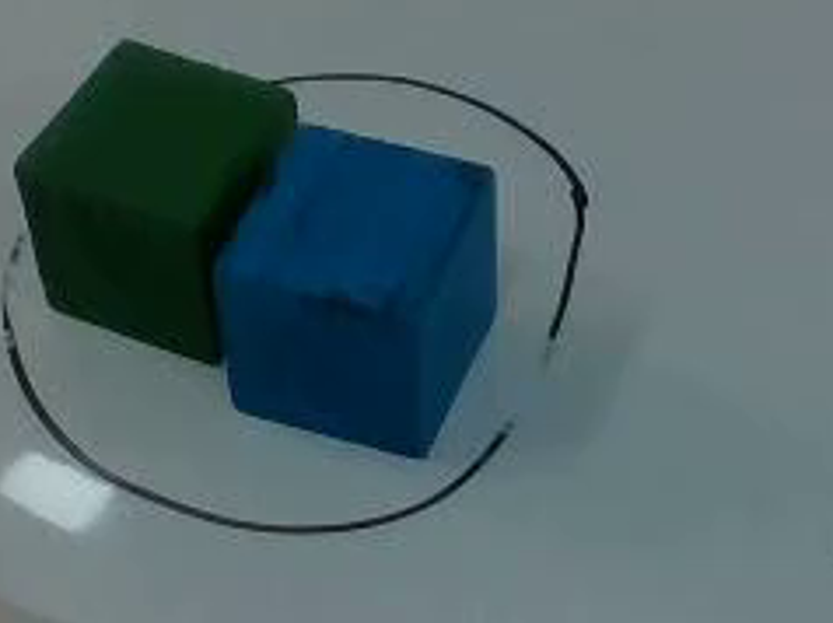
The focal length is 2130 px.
To set a block down between the green cube at pixel 138,180 and the blue cube at pixel 362,260 in the image, which side of the green cube at pixel 138,180 should it go on, left or right?
A) left
B) right
B
If I put my fingers on the left side of the green cube at pixel 138,180, from the camera's view, are they between the green cube at pixel 138,180 and the black hand-drawn circle?
A) yes
B) no
B
Suppose the image is a map with north at the bottom. Is the blue cube at pixel 362,260 north of the black hand-drawn circle?
A) yes
B) no
A
